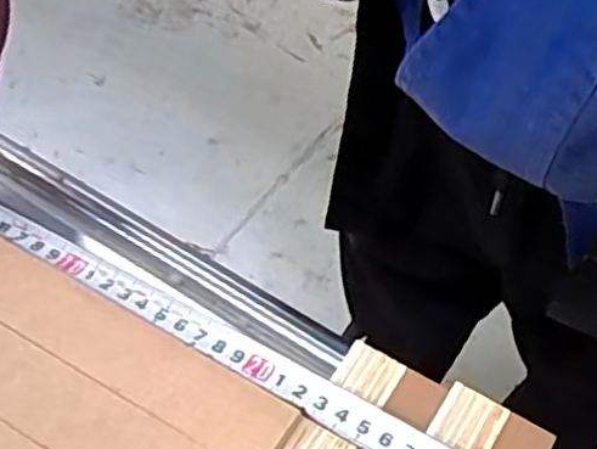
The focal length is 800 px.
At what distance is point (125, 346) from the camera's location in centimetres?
33.0

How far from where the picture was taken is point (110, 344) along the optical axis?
332 mm

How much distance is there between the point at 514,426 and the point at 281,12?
4.984ft

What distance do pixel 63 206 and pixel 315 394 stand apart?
19.3 centimetres

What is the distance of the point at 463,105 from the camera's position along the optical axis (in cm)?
25.8

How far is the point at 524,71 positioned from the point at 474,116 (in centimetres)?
2.4

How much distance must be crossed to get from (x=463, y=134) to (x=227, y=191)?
1.265 m

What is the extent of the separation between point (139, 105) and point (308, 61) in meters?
0.340

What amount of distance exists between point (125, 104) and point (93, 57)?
12.2 cm

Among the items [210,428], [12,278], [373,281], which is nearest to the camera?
[210,428]

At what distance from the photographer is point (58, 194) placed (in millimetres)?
449

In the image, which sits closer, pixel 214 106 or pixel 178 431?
pixel 178 431

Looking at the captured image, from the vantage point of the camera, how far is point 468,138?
0.259 metres

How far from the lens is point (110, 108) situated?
1.609m

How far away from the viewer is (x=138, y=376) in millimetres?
323

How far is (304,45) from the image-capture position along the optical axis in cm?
167.6

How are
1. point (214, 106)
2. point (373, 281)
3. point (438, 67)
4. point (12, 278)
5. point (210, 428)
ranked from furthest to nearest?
point (214, 106)
point (373, 281)
point (12, 278)
point (210, 428)
point (438, 67)

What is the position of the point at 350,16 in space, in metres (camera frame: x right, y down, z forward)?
(0.114, -0.434, 1.727)

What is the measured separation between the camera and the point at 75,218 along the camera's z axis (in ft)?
1.433

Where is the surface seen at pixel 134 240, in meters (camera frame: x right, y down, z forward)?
(-0.085, 0.009, 0.442)

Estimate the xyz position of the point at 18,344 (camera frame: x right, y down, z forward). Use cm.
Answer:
(-11.0, 4.9, 33.6)

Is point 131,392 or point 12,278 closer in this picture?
point 131,392

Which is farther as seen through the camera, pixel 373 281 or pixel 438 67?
pixel 373 281
